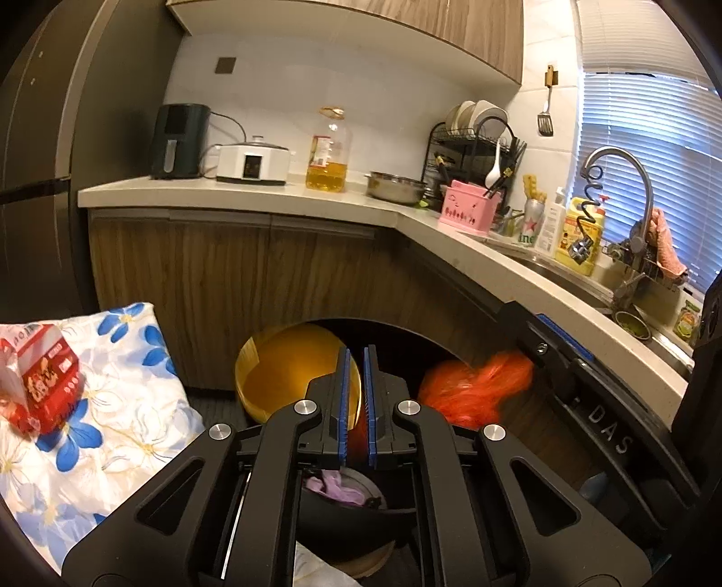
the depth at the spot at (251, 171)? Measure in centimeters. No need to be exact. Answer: 81 centimeters, roughly.
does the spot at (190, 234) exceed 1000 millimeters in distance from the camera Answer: Nope.
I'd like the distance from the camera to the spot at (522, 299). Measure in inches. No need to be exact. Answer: Close to 13 inches.
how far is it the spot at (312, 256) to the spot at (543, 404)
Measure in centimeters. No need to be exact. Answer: They're about 65 centimeters apart.
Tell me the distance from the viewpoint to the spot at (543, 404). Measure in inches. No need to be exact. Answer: About 11 inches from the camera.
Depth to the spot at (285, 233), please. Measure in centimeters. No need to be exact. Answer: About 71 centimeters.
